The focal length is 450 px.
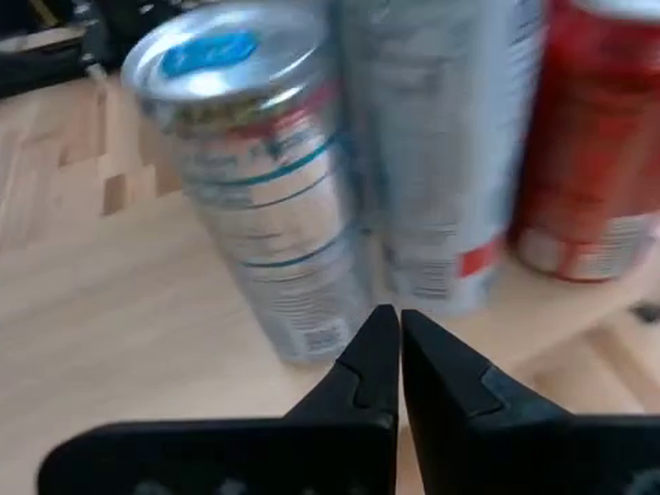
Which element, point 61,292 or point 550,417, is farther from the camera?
point 61,292

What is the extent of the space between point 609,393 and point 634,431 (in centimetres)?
21.9

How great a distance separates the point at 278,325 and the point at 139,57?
0.100 metres

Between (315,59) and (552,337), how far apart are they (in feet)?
0.509

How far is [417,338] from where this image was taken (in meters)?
0.084

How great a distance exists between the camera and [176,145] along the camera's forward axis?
0.113m

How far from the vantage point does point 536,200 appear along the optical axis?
17.9cm

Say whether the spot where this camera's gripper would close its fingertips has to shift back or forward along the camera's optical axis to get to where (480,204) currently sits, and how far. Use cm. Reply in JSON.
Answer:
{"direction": "forward", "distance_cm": 4.5}

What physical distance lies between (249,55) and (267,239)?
50 millimetres

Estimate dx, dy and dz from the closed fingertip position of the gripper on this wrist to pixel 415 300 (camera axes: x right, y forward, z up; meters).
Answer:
(0.022, 0.102, -0.007)

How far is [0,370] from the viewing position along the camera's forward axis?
23.0 cm

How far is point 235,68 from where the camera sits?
0.108 m

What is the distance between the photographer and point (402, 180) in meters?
0.157

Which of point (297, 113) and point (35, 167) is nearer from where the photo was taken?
point (297, 113)

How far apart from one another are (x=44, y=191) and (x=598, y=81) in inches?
16.89

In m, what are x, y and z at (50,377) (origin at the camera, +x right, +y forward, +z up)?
(-0.133, 0.223, -0.062)

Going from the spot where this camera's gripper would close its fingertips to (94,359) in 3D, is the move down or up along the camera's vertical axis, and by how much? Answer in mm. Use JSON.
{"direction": "down", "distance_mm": 36}

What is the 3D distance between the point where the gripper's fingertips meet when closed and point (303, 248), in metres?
0.046

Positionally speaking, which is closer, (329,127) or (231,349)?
(329,127)

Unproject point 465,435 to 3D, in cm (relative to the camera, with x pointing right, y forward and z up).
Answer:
(1.8, 5.9, -2.5)

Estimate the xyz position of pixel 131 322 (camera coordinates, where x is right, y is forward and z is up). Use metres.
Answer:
(-0.101, 0.236, -0.038)

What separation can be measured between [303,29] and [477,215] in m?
0.085

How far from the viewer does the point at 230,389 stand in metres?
0.202

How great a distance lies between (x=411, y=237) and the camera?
0.178m

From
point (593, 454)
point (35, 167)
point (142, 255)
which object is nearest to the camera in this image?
point (593, 454)

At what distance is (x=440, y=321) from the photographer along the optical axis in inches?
8.08

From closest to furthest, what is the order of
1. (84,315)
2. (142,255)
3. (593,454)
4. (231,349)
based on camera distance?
(593,454)
(231,349)
(84,315)
(142,255)
